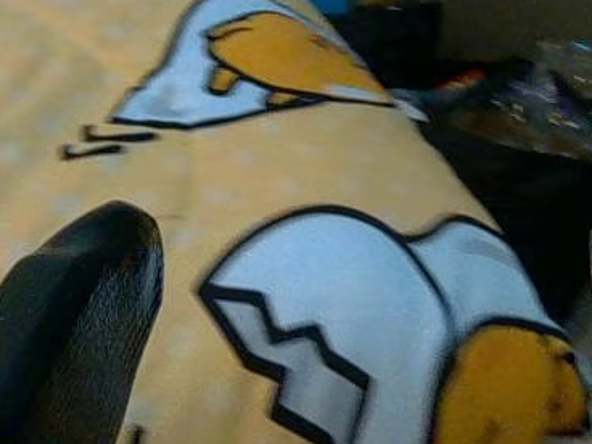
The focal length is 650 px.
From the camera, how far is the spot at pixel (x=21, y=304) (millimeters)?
Somewhere near 72 mm.

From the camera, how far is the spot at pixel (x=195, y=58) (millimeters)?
Somewhere near 362 mm.

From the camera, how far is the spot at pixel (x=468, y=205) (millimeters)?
Somewhere near 333 mm.

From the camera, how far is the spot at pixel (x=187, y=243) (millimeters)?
Somewhere near 265 mm.

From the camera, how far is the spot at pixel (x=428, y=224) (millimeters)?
Somewhere near 301 mm.

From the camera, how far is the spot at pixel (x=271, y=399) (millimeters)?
Somewhere near 242 mm.

